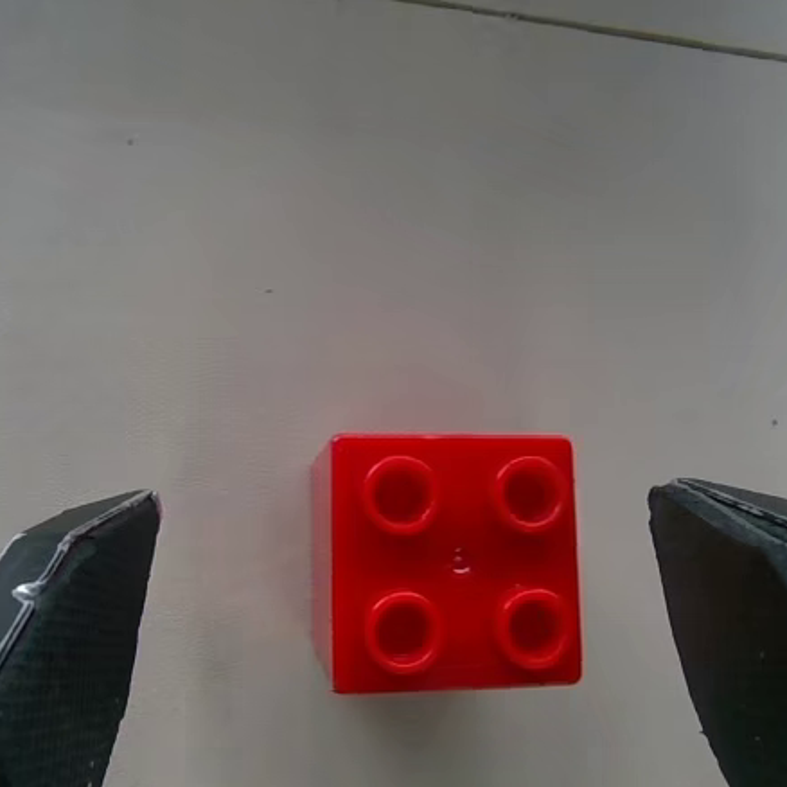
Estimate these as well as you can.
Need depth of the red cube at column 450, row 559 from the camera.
9.9 centimetres
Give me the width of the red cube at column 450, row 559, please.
3.6 centimetres
